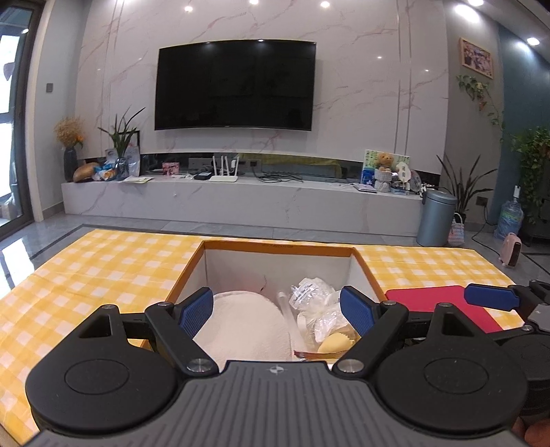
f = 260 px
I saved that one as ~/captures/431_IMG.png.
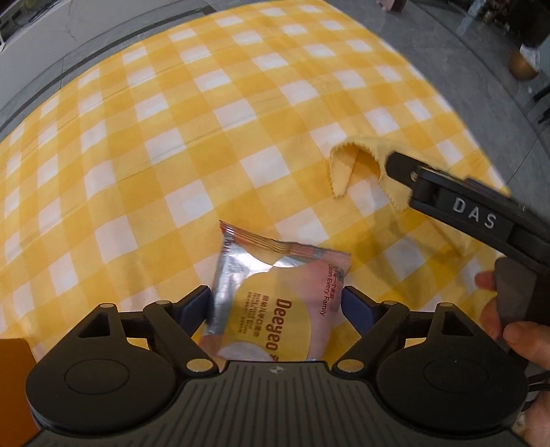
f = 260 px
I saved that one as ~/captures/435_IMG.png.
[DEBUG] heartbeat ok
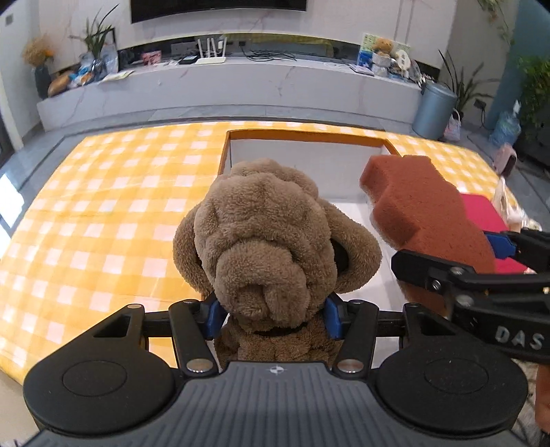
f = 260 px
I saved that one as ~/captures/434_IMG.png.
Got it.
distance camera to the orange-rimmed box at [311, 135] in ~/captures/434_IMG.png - 0.31 meters.
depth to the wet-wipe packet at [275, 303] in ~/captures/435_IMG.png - 0.12 meters.
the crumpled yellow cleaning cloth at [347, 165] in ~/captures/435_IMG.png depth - 0.19 meters.
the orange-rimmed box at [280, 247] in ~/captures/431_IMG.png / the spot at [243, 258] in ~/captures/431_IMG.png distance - 0.05 meters.
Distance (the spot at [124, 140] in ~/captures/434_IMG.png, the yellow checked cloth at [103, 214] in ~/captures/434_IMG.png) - 0.25 meters.
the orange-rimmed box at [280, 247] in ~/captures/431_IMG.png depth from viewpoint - 0.34 meters.
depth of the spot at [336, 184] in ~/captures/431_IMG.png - 1.84 meters.
